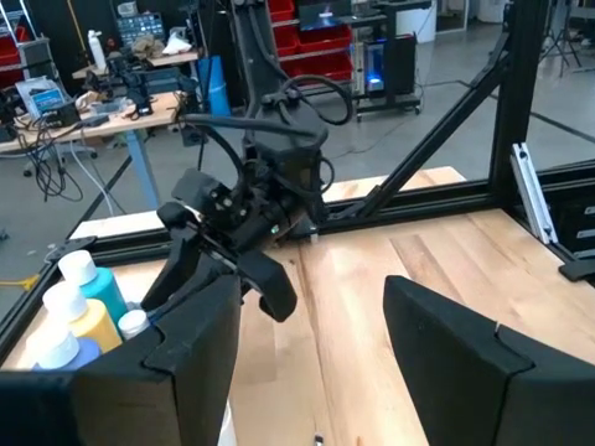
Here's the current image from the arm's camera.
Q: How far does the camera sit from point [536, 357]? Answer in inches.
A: 2.5
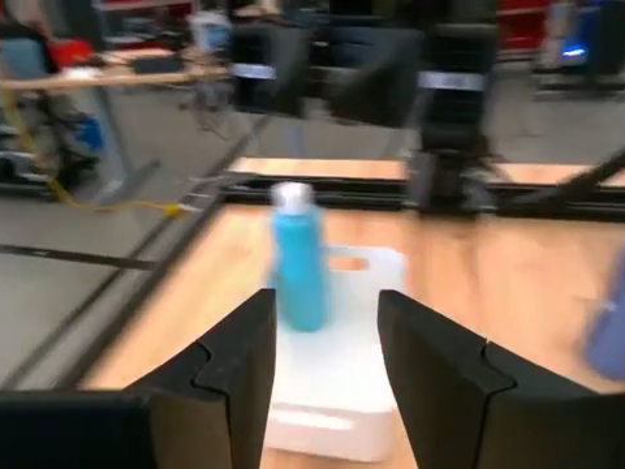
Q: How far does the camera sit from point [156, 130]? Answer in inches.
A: 145.5
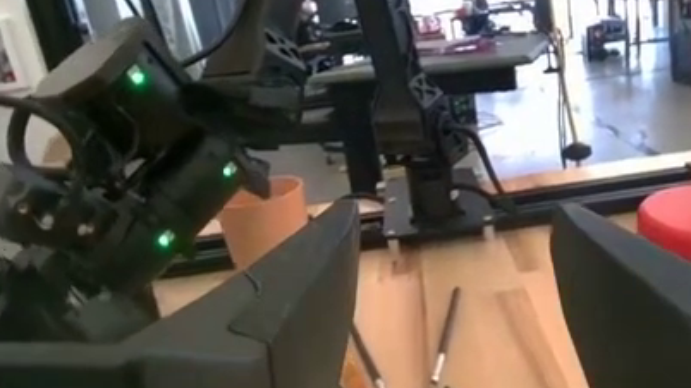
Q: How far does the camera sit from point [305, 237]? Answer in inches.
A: 3.5
